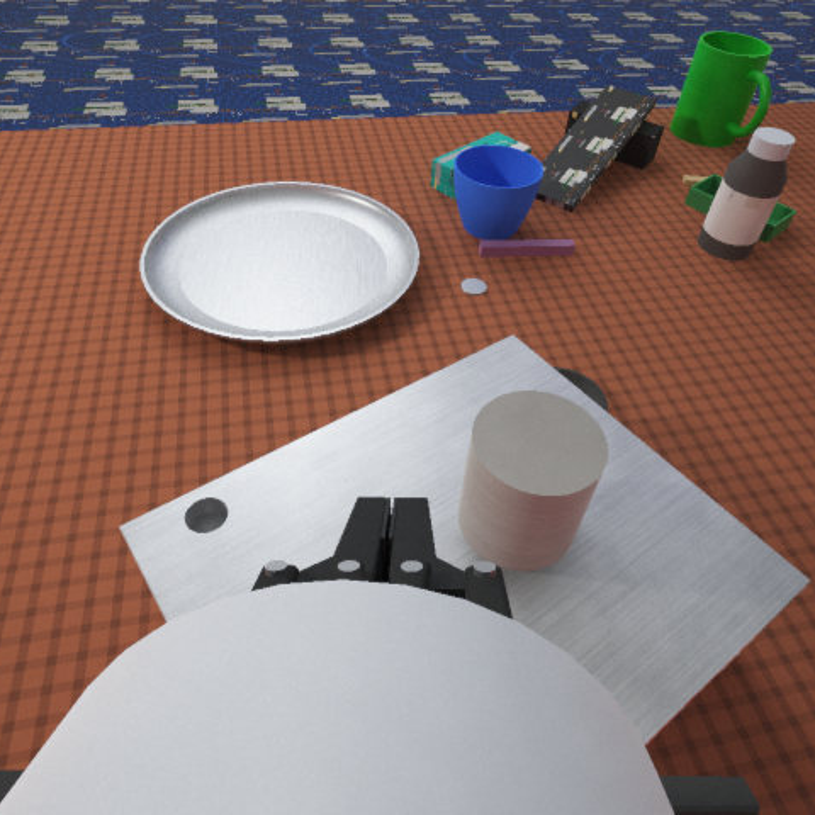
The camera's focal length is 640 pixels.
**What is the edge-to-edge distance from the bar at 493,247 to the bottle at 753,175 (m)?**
0.119 metres

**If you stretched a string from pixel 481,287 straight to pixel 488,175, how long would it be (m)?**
0.129 metres

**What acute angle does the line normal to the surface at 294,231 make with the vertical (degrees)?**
0 deg

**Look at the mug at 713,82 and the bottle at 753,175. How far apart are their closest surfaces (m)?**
0.153 metres

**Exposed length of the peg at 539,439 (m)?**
0.053 metres

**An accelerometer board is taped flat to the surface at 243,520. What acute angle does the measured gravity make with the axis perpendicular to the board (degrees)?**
0 deg

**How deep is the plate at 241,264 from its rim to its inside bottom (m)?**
0.013 metres

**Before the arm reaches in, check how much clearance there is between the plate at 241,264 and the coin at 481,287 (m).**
0.037 metres

